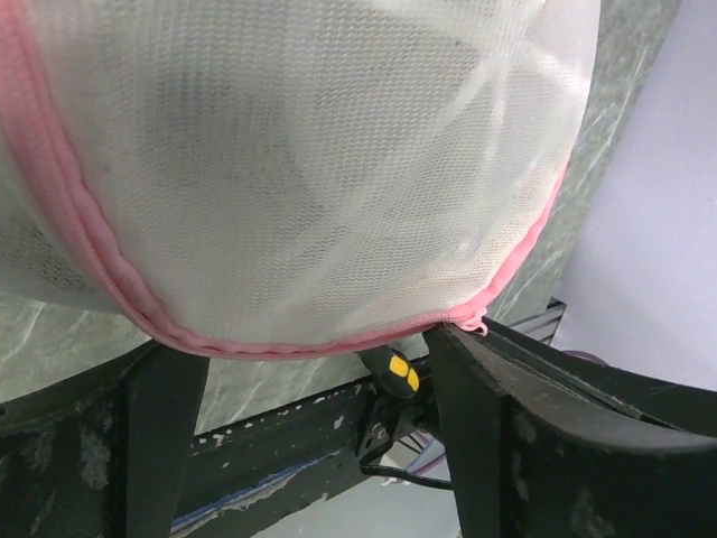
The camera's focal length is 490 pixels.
what is distance of the point at (503, 113) to the camera
Report lengths in centimetres. 9.8
Which is the more faraway one, the point at (280, 503) or the point at (644, 451)? point at (280, 503)
Give the depth of the point at (73, 262) relative to the camera. Report lengths in centimetres. 8.3
Say whether the point at (472, 410) is located less than 5 centimeters from the camera that shot this. Yes or no? No.
I'd like to know the distance between the point at (503, 113) and the point at (73, 262). Report lengths in centimetres. 8.6
Can you tell how far the point at (431, 172) is from the camera in centimetres? 9.6
Please tell me the depth of the point at (375, 146) as seen from the camera. Report lengths in centimetres. 8.6
